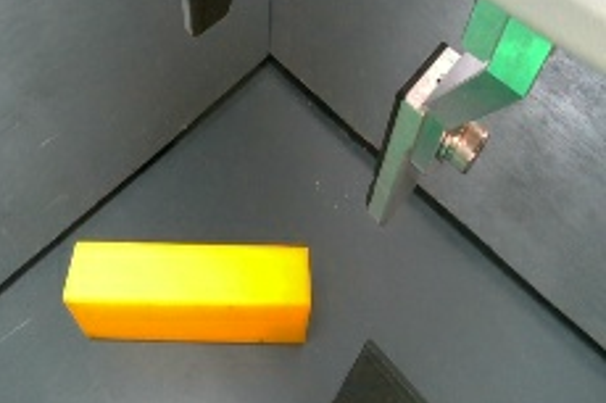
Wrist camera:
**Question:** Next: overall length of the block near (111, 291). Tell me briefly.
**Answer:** Approximately 149 mm.

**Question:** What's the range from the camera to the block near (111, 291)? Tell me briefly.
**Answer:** Depth: 250 mm.

